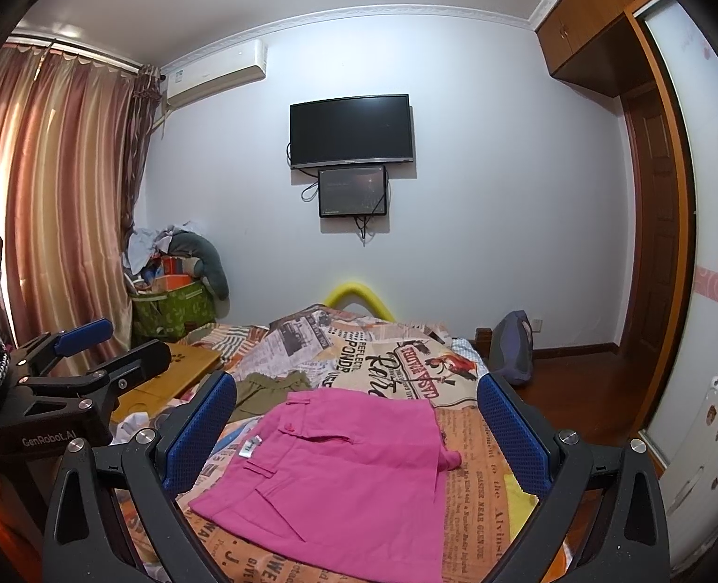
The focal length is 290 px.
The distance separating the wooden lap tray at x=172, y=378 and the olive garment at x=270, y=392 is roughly 0.387 metres.
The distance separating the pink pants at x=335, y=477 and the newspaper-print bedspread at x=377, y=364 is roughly 0.480 metres.
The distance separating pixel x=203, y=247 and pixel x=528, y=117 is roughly 2.332 metres.
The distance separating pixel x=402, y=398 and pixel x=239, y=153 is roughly 1.830 metres.
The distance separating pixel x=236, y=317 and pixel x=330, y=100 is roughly 1.596 metres.
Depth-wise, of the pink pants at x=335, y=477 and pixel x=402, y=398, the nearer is the pink pants at x=335, y=477.
